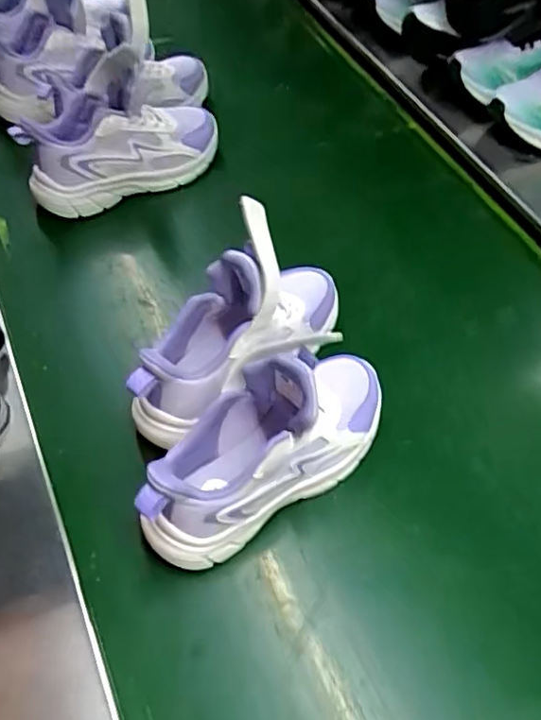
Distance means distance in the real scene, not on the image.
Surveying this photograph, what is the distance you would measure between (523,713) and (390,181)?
604 millimetres

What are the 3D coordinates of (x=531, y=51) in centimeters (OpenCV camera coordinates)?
(32.1, -37.9, 75.7)

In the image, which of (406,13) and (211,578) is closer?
(211,578)

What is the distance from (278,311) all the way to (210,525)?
19.1cm

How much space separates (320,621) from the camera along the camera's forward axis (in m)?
0.44

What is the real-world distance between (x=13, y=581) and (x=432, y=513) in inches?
12.43

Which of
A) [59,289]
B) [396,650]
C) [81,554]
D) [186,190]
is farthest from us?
[186,190]

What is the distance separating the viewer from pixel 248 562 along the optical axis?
463 mm

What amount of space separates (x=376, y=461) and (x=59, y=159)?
1.468 ft

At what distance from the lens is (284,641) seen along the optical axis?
1.418 feet

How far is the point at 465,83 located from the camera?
0.78 m

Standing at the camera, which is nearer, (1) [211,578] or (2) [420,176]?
(1) [211,578]

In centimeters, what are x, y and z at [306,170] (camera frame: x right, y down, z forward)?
(4.8, -24.8, 80.7)

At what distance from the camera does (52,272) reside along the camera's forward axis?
0.65 metres

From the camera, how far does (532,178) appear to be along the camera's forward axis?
0.78 m

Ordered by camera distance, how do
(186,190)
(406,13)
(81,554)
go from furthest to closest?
(406,13)
(186,190)
(81,554)

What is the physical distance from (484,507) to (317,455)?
139 millimetres

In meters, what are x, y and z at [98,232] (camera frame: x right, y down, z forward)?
(-0.191, -0.141, 0.693)

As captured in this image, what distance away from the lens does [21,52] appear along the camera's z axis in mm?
730

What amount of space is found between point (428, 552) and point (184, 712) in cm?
21.1

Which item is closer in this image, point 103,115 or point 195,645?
point 195,645

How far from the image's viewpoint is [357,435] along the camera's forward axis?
0.50m

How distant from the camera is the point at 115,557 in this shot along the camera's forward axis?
46.9cm
